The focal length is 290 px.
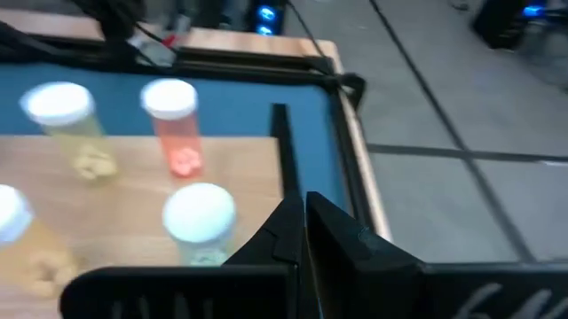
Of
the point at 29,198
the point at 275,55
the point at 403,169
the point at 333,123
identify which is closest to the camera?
the point at 29,198

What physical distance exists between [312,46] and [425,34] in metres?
2.681

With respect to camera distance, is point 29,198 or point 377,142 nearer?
point 29,198

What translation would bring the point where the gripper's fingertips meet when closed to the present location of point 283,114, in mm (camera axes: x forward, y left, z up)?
(91, 8, 49)

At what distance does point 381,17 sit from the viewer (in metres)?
2.910

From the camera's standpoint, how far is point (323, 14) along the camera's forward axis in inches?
110.28

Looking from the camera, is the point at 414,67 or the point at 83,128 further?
the point at 414,67

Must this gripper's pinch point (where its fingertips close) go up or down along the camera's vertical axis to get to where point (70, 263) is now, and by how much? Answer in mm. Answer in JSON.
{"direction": "down", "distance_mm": 34}

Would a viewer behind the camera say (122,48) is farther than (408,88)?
No

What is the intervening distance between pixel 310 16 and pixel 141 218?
294.1 centimetres

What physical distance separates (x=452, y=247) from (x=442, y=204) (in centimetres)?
22.4

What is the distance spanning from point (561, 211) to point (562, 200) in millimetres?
92

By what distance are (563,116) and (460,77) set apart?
733 millimetres

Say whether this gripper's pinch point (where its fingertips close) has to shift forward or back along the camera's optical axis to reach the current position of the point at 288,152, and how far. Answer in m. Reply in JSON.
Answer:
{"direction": "forward", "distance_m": 0.067}

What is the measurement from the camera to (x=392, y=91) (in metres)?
2.002

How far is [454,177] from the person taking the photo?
1.516 metres

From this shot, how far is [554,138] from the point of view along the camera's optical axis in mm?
1875

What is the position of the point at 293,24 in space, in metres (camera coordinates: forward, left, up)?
(2.487, -0.115, 1.161)

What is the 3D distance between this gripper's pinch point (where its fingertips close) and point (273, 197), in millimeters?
83

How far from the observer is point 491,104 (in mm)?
2060

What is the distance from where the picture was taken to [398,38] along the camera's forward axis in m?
2.611

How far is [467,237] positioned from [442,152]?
533 millimetres

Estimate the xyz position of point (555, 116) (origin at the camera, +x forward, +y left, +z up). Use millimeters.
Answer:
(2052, -1978, 301)

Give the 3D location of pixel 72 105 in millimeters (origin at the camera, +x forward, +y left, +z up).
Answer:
(144, 104, 27)

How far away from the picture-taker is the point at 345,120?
464 millimetres

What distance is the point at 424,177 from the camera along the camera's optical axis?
4.873ft

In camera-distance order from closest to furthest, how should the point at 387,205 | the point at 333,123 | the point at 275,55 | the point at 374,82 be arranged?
the point at 333,123 < the point at 275,55 < the point at 387,205 < the point at 374,82
